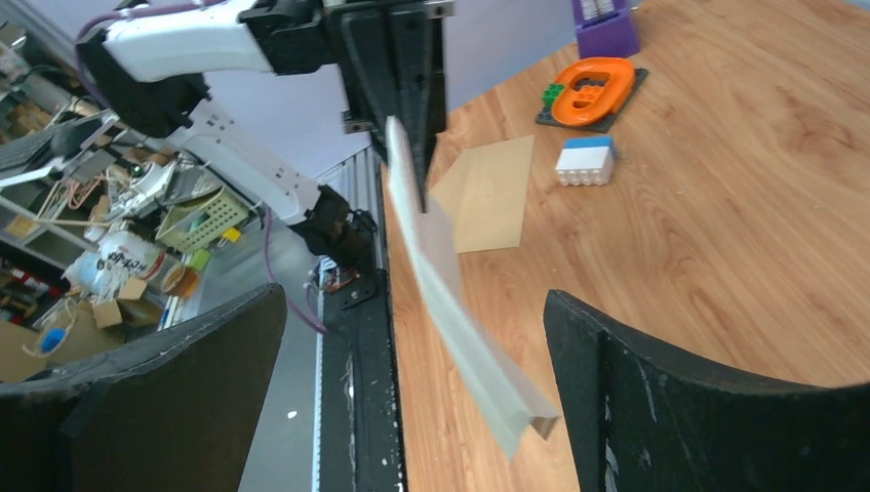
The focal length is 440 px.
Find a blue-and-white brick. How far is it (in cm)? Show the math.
Pixel: (584, 166)
Opposite edges: (558, 160), (614, 160)
Size in pixels = 614 - 558 = 56 px
Real size ≈ 7.1 cm
Distance = focal length × real size / size in pixels = 440 × 7.1 / 56 = 55.8 cm
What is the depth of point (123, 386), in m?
0.07
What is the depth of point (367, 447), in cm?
53.8
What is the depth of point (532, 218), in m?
0.62
